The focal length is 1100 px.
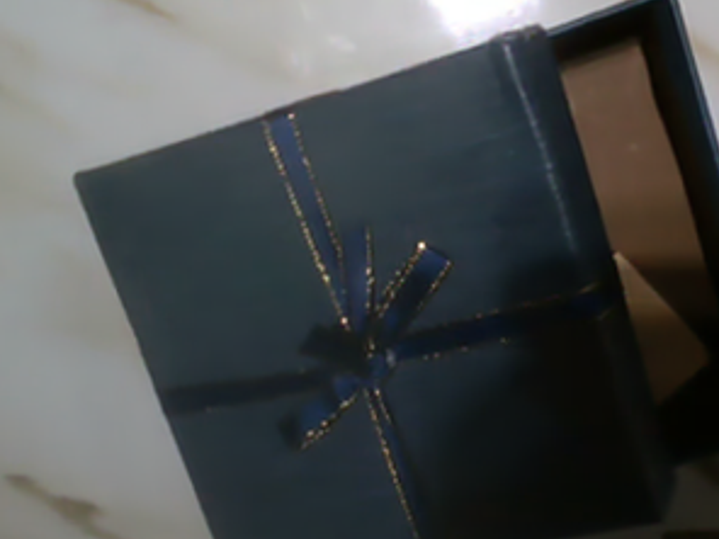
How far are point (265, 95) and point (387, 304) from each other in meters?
0.118

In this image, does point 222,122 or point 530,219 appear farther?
point 222,122

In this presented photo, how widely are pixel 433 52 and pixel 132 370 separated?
166 millimetres

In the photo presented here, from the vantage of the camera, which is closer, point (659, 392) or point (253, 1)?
point (659, 392)

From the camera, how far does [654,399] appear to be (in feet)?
1.159

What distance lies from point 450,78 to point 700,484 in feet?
0.677

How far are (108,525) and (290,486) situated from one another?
0.121m

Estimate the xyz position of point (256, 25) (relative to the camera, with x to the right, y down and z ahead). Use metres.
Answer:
(-0.036, -0.088, 0.409)

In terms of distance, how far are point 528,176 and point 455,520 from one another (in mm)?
112

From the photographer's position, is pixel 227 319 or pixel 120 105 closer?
pixel 227 319

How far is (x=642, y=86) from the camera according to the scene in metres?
0.392

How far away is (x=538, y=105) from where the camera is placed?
0.994 feet

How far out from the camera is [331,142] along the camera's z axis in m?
0.324

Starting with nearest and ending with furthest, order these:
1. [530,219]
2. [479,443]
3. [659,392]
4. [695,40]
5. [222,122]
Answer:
[530,219], [479,443], [659,392], [695,40], [222,122]

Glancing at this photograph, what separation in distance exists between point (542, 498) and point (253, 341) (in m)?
0.102

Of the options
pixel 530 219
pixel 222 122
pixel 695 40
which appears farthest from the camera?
pixel 222 122

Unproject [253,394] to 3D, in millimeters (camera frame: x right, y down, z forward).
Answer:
(-33, 39, 353)

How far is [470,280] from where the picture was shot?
0.320 metres

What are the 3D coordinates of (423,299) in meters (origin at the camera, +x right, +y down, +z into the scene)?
(0.019, 0.009, 0.325)

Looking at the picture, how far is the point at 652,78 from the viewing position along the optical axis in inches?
15.37

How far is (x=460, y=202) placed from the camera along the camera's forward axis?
315 millimetres

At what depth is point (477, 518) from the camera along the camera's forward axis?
0.338 m

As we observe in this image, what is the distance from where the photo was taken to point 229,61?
0.412m
